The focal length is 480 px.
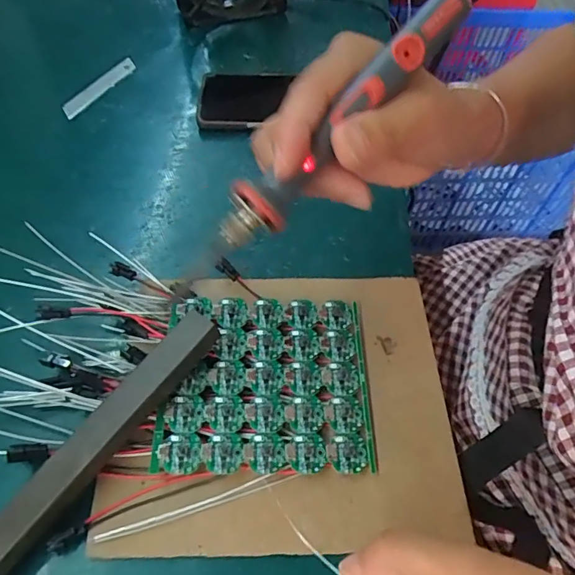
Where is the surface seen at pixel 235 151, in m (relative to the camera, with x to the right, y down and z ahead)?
(-0.045, -0.118, 0.415)

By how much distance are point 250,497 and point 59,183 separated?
0.30 meters

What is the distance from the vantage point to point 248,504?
253mm

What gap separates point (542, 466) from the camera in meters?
0.30

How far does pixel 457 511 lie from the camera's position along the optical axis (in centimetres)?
24.9

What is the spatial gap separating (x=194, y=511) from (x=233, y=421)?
0.05 meters

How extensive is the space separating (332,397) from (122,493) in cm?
12.5

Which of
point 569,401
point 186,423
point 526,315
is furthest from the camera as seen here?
point 526,315

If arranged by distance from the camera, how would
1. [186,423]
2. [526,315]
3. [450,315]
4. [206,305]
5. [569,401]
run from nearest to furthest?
[569,401]
[186,423]
[206,305]
[526,315]
[450,315]

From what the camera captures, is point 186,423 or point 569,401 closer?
point 569,401

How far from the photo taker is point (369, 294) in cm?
33.5

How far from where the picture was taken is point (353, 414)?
0.28 metres

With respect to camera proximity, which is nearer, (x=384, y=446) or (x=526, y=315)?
(x=384, y=446)

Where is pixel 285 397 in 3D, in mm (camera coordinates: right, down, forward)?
(-1, 64, 279)

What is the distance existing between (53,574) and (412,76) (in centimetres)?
29.2

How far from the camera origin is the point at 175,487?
0.26 metres

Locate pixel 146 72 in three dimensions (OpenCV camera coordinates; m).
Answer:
(-0.144, -0.220, 0.492)

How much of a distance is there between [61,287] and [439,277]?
0.34 meters

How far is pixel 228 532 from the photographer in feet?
0.81

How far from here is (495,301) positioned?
386 millimetres

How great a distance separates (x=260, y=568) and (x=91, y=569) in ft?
0.27

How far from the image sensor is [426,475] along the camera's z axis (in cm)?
26.3

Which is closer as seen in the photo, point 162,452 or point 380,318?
point 162,452
